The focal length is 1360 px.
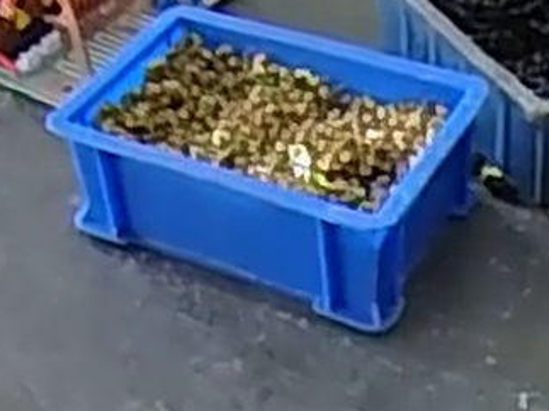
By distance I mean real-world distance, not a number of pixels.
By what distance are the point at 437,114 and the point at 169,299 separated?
126 millimetres

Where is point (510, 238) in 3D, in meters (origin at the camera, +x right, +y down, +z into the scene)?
(0.093, 0.013, 0.539)

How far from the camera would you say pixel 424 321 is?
1.654 ft

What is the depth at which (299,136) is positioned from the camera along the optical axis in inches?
21.02

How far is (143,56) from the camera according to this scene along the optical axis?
56.8cm

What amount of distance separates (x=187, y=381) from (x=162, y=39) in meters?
0.161

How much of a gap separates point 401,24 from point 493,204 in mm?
103

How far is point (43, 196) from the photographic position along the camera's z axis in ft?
1.882

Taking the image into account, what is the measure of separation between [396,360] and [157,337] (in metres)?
0.089

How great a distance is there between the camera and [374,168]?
1.676 ft

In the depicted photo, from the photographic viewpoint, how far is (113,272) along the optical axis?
53.4 cm

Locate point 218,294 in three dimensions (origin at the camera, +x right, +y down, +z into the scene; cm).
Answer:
(-2.2, 3.4, 52.2)

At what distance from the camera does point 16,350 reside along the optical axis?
19.80 inches

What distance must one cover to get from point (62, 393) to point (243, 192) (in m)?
0.097

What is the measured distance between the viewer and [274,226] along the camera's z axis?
0.488m

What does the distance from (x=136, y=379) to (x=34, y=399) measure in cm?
3.7

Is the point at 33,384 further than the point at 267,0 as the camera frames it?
No

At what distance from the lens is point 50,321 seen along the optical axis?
0.516 metres

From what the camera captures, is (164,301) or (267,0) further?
(267,0)

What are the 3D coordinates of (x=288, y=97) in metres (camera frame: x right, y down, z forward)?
(0.006, -0.044, 0.557)
